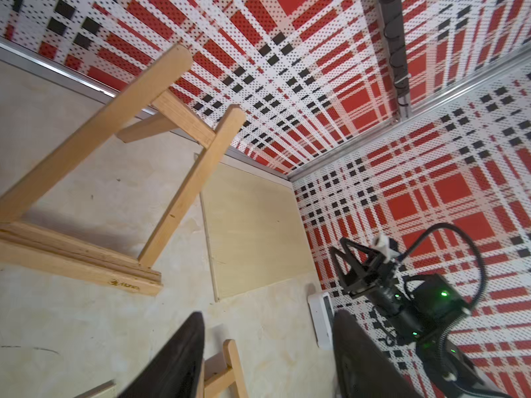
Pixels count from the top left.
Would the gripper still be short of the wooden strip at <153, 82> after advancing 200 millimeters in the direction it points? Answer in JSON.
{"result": false}
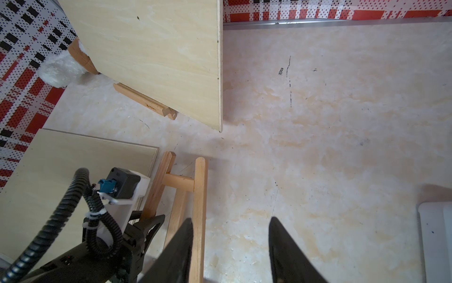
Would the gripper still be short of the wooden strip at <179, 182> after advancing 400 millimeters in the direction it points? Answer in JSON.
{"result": false}
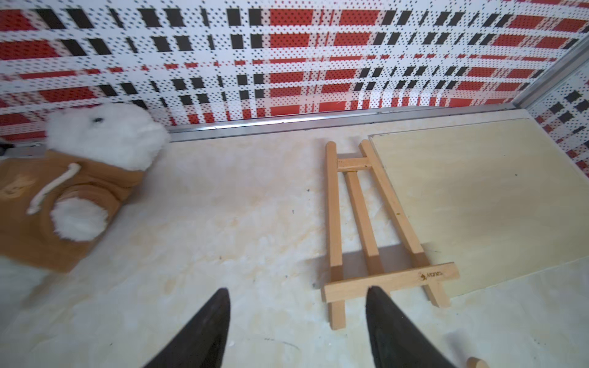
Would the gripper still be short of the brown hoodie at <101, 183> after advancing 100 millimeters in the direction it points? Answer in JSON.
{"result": true}
